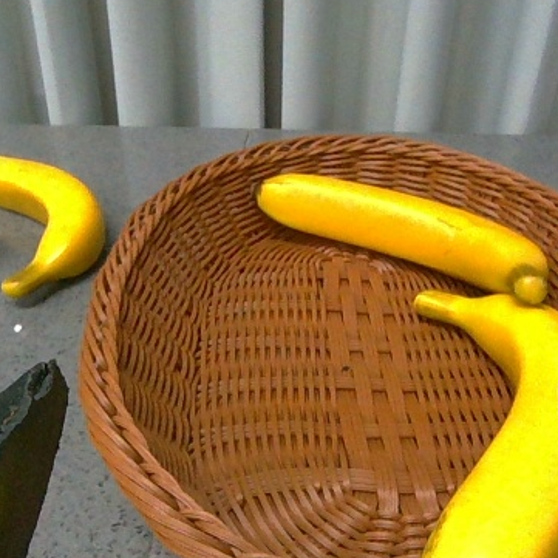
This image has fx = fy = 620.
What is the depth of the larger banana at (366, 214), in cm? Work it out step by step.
Actual size ≈ 17.5 cm
Edges: (262, 182), (547, 272)
Size in the image = sqrt((547 - 262)^2 + (272 - 182)^2) = 299 px
Depth = focal length * actual size / size in the image = 620 * 17.5 / 299 = 36.3 cm
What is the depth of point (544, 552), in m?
0.190
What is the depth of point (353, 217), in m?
0.382
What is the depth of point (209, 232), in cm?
38.1
